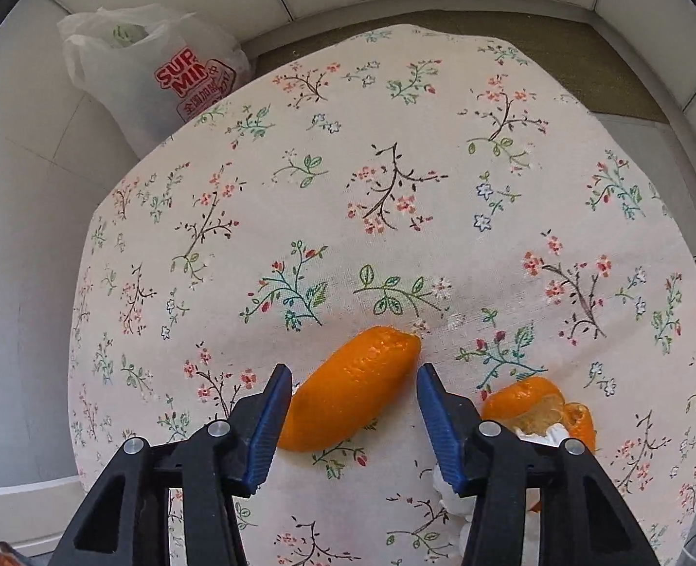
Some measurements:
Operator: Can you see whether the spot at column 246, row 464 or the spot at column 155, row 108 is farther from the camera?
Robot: the spot at column 155, row 108
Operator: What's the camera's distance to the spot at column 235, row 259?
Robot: 17.0 centimetres
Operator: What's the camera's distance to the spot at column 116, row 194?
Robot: 23.5 centimetres
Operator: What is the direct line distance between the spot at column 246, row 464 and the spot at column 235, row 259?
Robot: 12.8 centimetres
